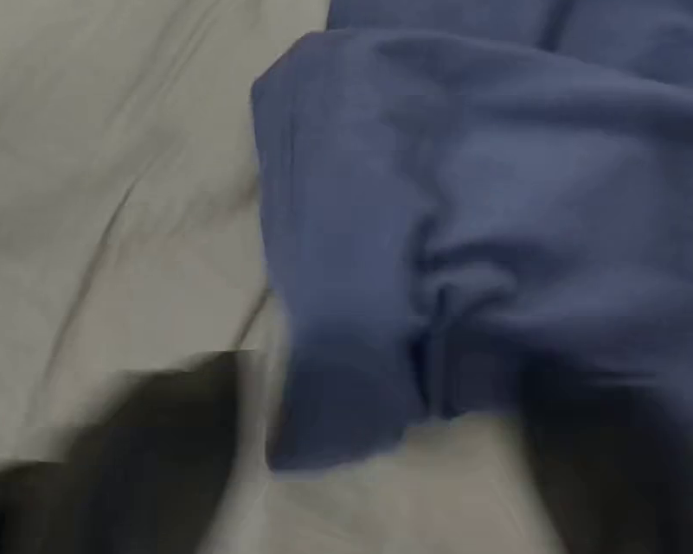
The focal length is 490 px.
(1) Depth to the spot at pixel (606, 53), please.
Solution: around 16.1 cm
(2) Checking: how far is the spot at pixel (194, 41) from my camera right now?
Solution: around 16.1 cm
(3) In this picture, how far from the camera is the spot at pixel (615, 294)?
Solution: around 15.0 cm
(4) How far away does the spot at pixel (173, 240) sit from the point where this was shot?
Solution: around 14.6 cm
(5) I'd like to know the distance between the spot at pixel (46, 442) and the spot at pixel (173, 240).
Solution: around 7.8 cm
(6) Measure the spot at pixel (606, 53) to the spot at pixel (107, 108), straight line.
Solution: around 19.2 cm
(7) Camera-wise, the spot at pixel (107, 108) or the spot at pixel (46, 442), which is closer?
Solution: the spot at pixel (46, 442)
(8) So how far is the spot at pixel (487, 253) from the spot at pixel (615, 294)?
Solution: around 4.7 cm
